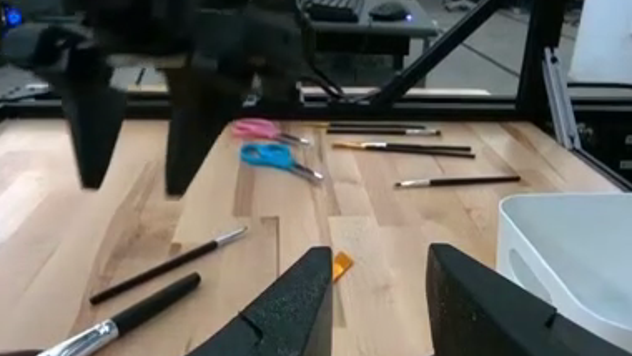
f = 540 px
<question>Estimate the true distance between point (413, 328) and point (326, 340).</question>
<answer>27.5 cm</answer>
<question>Could you work out the distance between point (428, 202) and point (498, 147)?</question>
<answer>19.5 cm</answer>
<question>Of point (566, 170) and point (428, 202), which is a longer way from the camera?</question>
<answer>point (566, 170)</answer>
<question>Point (413, 328) is how far from the camera?</question>
<answer>34.6 cm</answer>
<question>how far away is point (326, 340) from the camera in this shot</question>
<answer>8.7 cm</answer>
<question>depth of point (582, 155)</question>
<answer>63.5 cm</answer>
<question>How far into the scene is point (498, 147), counting from the camera?</question>
<answer>66.0 cm</answer>
<question>camera to point (240, 353) distance pls</question>
<answer>6.4 cm</answer>
